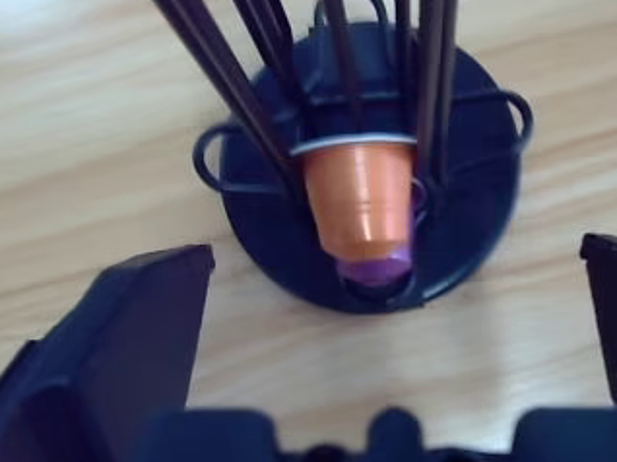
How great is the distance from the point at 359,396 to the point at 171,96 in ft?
0.45

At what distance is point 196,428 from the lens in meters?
0.06

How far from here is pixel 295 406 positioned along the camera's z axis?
20.4 cm

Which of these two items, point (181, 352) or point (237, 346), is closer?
point (181, 352)

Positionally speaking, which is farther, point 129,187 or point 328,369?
point 129,187

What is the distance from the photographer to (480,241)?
0.648 ft

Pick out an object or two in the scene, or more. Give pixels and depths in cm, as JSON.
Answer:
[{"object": "black capsule stand", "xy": [476, 189], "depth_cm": 20.2}]

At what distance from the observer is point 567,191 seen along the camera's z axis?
0.667 feet

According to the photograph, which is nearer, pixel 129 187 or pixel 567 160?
pixel 567 160

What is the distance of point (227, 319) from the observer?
21.6 centimetres

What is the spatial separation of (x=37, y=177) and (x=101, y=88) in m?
0.04

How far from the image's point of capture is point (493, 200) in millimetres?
200

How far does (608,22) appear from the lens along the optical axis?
21.5cm

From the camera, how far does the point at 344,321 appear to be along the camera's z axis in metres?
0.21

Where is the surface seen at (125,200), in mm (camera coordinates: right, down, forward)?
(-69, -11, 234)

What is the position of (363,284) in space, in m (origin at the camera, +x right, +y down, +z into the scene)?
(0.018, 0.018, 0.190)

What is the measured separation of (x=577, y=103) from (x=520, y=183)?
0.127 feet
